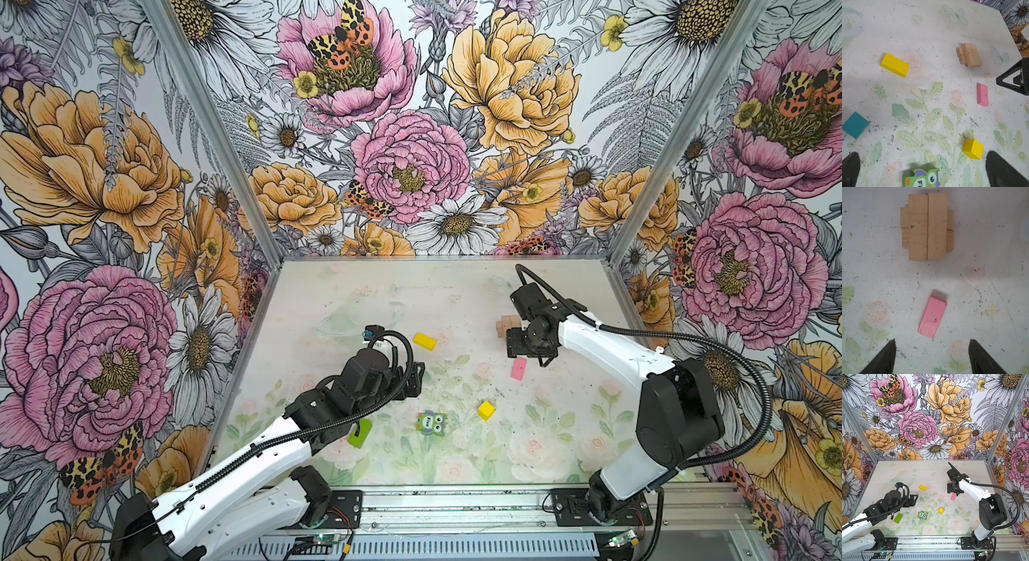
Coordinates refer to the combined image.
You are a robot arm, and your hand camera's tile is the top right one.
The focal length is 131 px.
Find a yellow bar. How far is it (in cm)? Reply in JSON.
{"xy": [895, 65], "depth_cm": 30.0}
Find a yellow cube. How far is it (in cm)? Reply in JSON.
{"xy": [973, 148], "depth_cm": 28.9}
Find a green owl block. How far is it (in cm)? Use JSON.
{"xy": [922, 186], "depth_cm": 23.1}
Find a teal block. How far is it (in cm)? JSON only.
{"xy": [855, 125], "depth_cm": 21.2}
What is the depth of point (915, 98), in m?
0.308
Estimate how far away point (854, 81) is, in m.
0.265
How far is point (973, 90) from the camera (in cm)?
39.9
